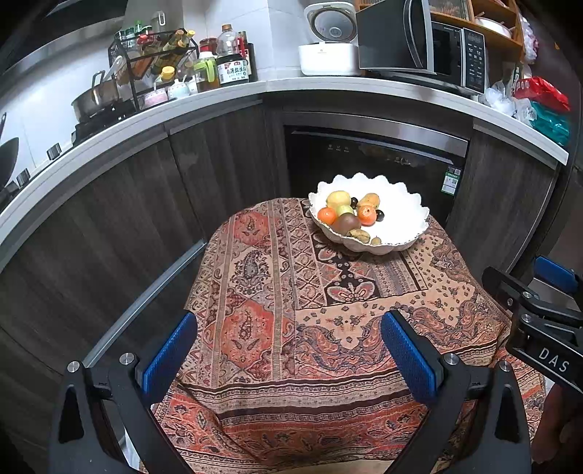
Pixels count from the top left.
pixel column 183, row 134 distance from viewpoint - 44.8cm
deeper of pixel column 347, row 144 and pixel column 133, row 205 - Pixel column 347, row 144
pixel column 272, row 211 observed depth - 60.3cm
